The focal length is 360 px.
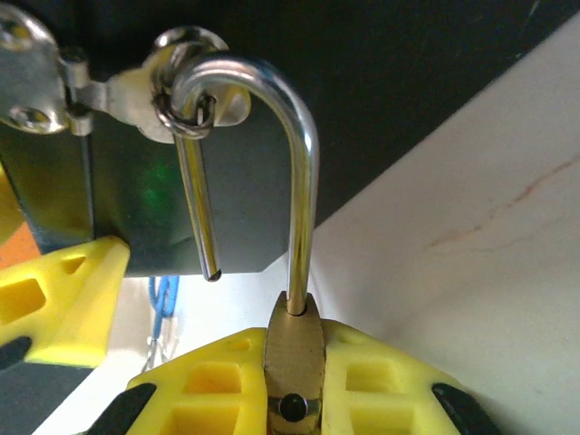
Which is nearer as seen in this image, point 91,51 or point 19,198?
point 91,51

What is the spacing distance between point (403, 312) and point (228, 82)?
6.8 centimetres

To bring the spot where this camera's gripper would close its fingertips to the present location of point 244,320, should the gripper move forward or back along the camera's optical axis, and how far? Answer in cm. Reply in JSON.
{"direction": "forward", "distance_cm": 10.0}

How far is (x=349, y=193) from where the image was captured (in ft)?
0.349

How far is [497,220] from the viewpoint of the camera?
0.222 ft

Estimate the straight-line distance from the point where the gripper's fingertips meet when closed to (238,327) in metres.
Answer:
0.117

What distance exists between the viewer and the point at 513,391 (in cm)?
6.4

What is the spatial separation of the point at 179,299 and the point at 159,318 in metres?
0.059

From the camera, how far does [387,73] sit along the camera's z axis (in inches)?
2.55

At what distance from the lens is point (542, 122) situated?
61mm

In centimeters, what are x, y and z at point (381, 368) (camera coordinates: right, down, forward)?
(1.9, 3.0, 7.2)

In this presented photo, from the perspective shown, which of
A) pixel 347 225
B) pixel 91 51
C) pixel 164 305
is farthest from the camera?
pixel 164 305

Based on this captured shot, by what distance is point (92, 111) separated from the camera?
6.5 centimetres

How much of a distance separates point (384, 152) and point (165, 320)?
455 millimetres

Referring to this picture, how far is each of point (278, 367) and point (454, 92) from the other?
0.065 meters

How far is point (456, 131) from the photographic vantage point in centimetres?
7.6

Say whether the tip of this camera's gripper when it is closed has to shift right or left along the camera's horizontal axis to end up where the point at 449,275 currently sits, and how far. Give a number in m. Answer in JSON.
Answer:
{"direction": "right", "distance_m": 0.034}

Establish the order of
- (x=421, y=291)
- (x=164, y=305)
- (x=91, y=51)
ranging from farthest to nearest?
(x=164, y=305) > (x=421, y=291) > (x=91, y=51)

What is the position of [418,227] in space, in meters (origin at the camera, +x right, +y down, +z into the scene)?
(0.031, 0.003, 0.086)

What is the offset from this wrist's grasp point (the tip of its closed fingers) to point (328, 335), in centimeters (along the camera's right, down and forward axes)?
(0.8, -0.5, -0.9)

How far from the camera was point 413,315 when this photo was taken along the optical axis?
3.39 inches

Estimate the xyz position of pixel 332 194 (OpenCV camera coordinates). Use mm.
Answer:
(13, -7, 106)

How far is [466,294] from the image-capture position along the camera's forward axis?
0.073 metres

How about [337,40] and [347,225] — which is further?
[347,225]

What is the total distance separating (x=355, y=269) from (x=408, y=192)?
0.030 m

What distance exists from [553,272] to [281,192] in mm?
66

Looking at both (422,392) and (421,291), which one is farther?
(421,291)
